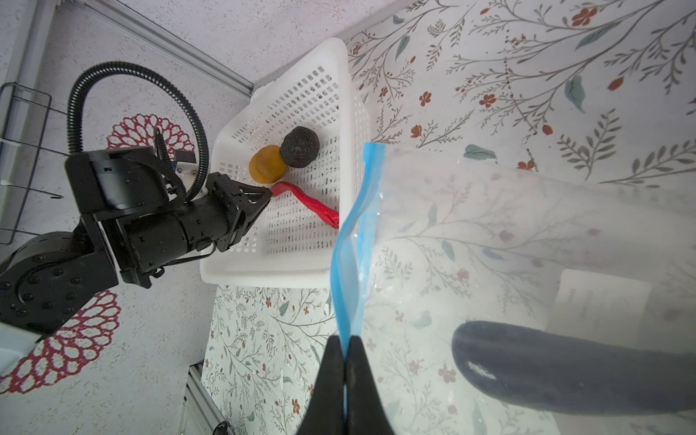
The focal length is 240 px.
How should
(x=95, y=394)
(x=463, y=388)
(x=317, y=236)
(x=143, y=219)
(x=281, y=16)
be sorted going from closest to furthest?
(x=463, y=388)
(x=143, y=219)
(x=317, y=236)
(x=281, y=16)
(x=95, y=394)

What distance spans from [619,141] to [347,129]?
0.22 metres

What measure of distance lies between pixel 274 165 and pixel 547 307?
0.40 metres

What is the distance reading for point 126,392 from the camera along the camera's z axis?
546mm

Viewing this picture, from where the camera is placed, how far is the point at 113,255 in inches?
9.29

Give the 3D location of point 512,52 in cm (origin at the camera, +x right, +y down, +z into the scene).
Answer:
(17.1, -15.4, 24.9)

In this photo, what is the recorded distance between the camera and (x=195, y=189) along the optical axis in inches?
11.45

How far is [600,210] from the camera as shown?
191 millimetres

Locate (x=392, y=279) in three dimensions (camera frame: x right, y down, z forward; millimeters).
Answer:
(53, 73, 279)

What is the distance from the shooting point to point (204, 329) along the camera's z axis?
661 mm

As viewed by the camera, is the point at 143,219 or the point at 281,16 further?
the point at 281,16

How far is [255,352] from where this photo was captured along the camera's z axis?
0.46 metres

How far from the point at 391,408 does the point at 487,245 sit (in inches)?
7.92

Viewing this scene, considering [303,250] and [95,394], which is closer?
[303,250]

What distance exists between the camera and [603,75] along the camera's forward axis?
0.660ft

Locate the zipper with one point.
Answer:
(357, 225)

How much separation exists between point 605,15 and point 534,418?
32.2cm

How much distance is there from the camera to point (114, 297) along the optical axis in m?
0.53
